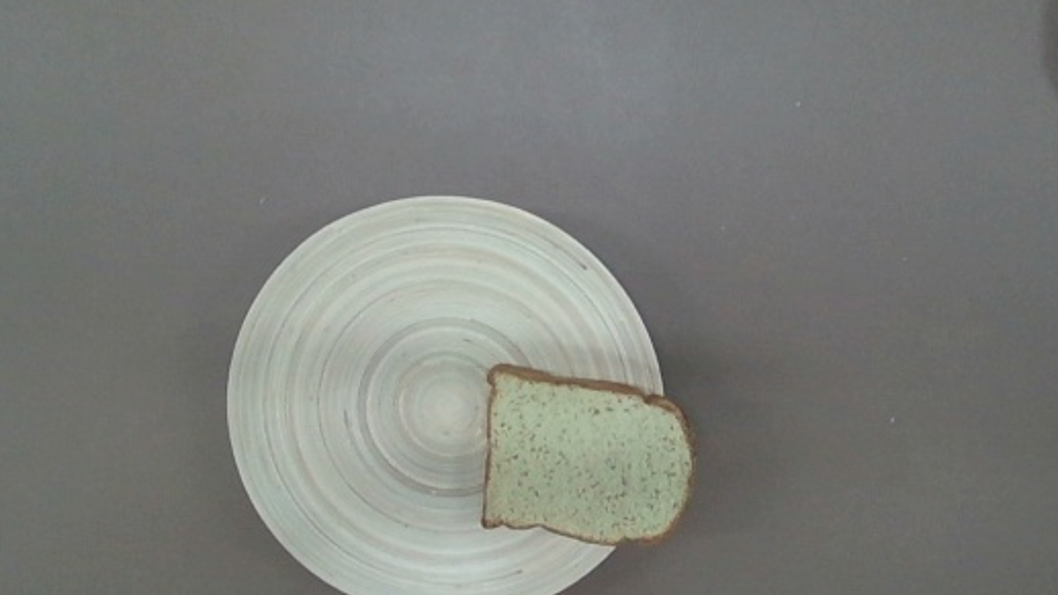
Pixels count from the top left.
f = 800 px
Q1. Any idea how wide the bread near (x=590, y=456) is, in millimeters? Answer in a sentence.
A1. Width-wise, the bread near (x=590, y=456) comes in at 138 millimeters.

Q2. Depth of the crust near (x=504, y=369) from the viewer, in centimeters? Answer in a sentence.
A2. The depth of the crust near (x=504, y=369) is 55 centimeters.

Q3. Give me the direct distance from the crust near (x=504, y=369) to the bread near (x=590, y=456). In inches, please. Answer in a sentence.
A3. The estimated distance from the bread near (x=590, y=456) to the crust near (x=504, y=369) is 3 inches.

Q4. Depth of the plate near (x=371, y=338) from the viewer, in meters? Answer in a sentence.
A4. Along the camera's viewing axis, the plate near (x=371, y=338) is 0.55 meters out.

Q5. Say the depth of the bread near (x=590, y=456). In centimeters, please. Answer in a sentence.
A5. The bread near (x=590, y=456) lies at roughly 53 centimeters from the camera.

